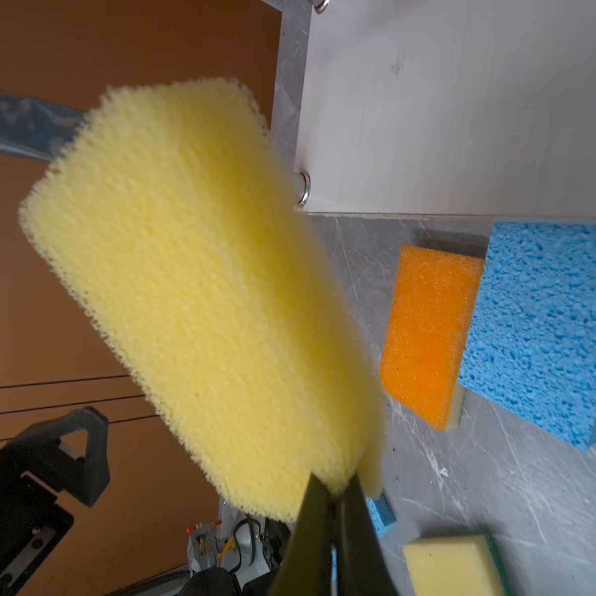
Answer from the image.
**How big is the orange sponge seen at 439,278 along its longest side? Roughly is fine.**
11 centimeters

**Which is closer to where the photo was taken from, the thick yellow sponge seen at 161,222 or the orange sponge seen at 439,278?**
The thick yellow sponge

**How far do you reckon the thick yellow sponge seen at 161,222 is from the orange sponge seen at 439,278? Roughly is fine.**
20 centimeters

